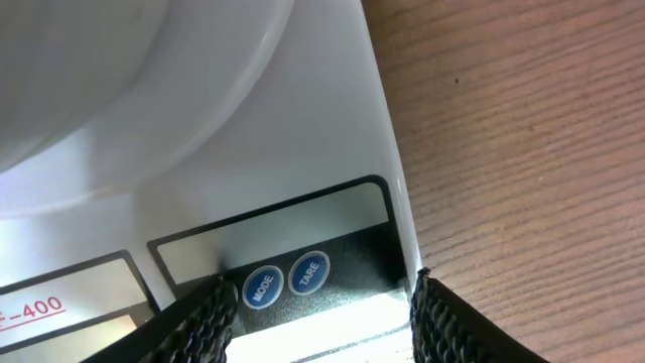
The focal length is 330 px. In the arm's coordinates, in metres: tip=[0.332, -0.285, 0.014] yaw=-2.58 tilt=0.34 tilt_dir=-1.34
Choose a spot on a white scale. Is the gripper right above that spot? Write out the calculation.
White scale: pixel (303, 151)
Spot straight below the gripper: (320, 291)
Gap right in the picture ≈ -0.005 m
Gap up in the picture ≈ 0.042 m
Picture right, in the arm's axes = (cos(yaw), sin(yaw)) = (cos(-2.58), sin(-2.58)) = (-0.846, -0.533)
Picture up, in the arm's axes = (-sin(yaw), cos(yaw)) = (0.533, -0.846)
Move = gap right * picture right + gap up * picture up = -0.005 * (-0.846, -0.533) + 0.042 * (0.533, -0.846) = (0.027, -0.033) m
Target = tip + move = (0.332, -0.285) + (0.027, -0.033) = (0.359, -0.318) m
Distance to move = sqrt(0.027^2 + (-0.033)^2) = 0.043 m
Lined up (within 0.02 m)? 0.043 >= 0.02, so no
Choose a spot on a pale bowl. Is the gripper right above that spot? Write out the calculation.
Pale bowl: pixel (122, 61)
Spot straight below the gripper: (320, 291)
Gap right in the picture ≈ -0.042 m
Gap up in the picture ≈ 0.062 m
Picture right, in the arm's axes = (cos(yaw), sin(yaw)) = (cos(-2.58), sin(-2.58)) = (-0.846, -0.533)
Picture up, in the arm's axes = (-sin(yaw), cos(yaw)) = (0.533, -0.846)
Move = gap right * picture right + gap up * picture up = -0.042 * (-0.846, -0.533) + 0.062 * (0.533, -0.846) = (0.069, -0.030) m
Target = tip + move = (0.332, -0.285) + (0.069, -0.030) = (0.401, -0.315) m
Distance to move = sqrt(0.069^2 + (-0.030)^2) = 0.075 m
Lined up (within 0.02 m)? 0.075 >= 0.02, so no
